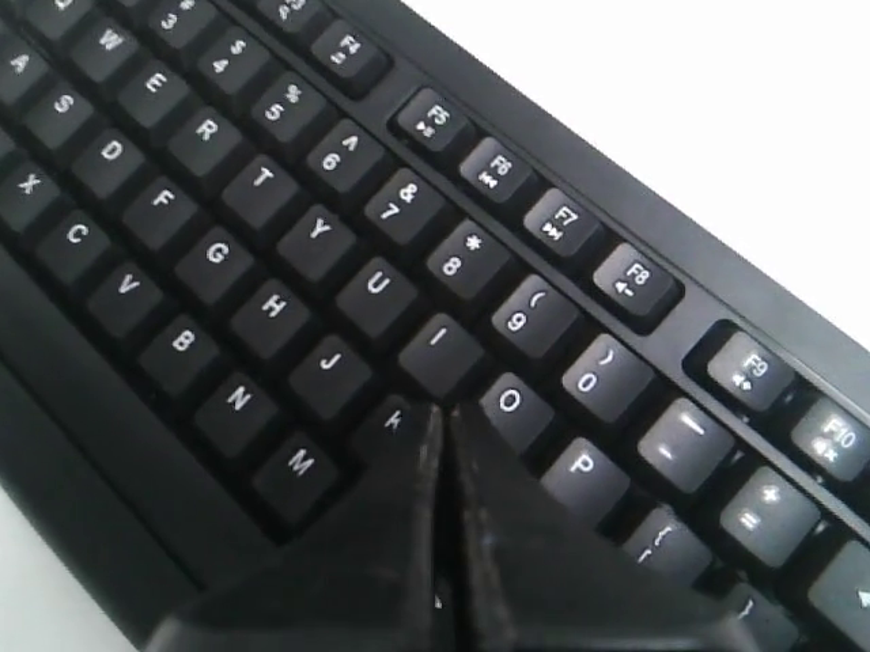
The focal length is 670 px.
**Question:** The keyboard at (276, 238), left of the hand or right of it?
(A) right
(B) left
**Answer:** B

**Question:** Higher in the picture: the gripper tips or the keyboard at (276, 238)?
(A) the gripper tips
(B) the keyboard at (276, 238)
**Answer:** B

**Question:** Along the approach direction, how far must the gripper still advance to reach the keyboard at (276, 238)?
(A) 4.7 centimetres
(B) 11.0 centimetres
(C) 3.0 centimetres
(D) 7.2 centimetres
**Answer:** A

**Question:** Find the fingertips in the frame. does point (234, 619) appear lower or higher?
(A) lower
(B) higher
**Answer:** A

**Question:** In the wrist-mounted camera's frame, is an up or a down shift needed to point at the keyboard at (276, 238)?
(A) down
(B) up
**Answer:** B

